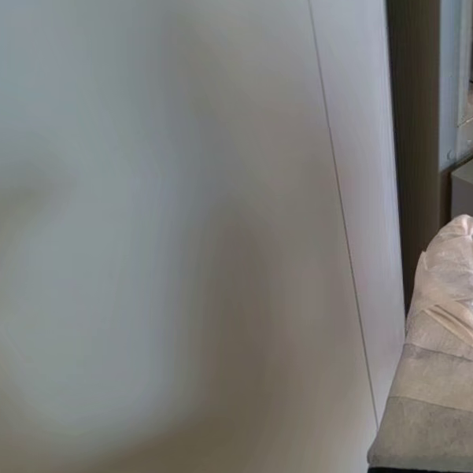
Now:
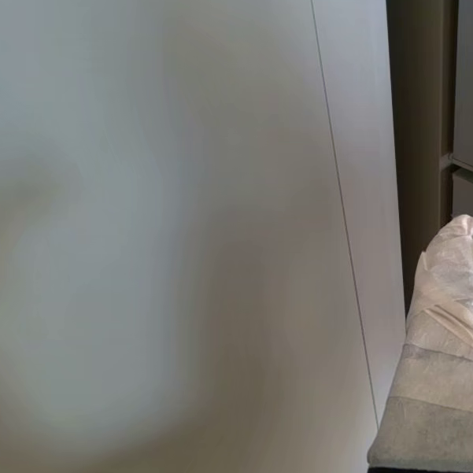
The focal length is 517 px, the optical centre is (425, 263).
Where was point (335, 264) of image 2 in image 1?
[334, 264]
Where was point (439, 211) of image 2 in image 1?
[438, 210]
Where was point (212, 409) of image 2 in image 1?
[211, 410]
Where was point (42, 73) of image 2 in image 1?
[37, 76]
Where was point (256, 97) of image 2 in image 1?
[253, 99]
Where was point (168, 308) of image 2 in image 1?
[166, 309]
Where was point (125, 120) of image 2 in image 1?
[122, 123]
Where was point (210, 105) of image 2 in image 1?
[207, 106]
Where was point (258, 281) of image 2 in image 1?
[257, 282]
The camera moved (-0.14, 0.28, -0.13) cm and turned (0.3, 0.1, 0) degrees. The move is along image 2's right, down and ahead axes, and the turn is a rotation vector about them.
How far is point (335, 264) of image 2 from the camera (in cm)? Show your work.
Match in image 1: (334, 264)
Lens distortion: small
Corrected for the turn = (334, 264) rotated by (-0.3, -0.1, 0) degrees = (333, 267)
Parallax in y = 267 − 264 = 3 px, too small to triangulate
Depth ≈ 47.5 cm
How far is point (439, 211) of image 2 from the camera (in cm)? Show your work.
Match in image 1: (438, 210)
Lens distortion: small
Corrected for the turn = (438, 210) rotated by (-0.3, -0.1, 0) degrees = (437, 213)
Parallax in x = 437 − 439 = -2 px, too small to triangulate
Depth ≈ 52.5 cm
